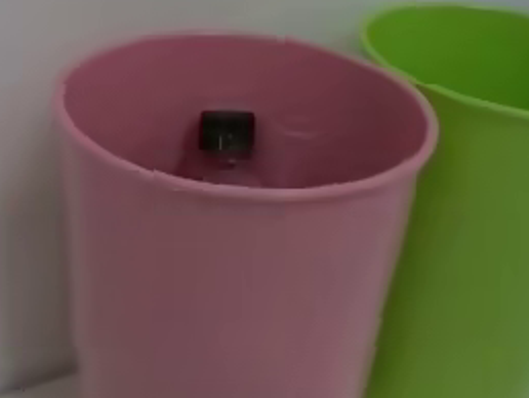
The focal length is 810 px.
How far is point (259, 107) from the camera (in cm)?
42.9
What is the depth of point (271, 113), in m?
0.43
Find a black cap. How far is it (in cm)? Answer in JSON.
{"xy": [236, 136], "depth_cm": 40.5}
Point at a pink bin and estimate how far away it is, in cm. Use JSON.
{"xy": [222, 372], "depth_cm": 33.5}
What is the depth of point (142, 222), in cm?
30.1
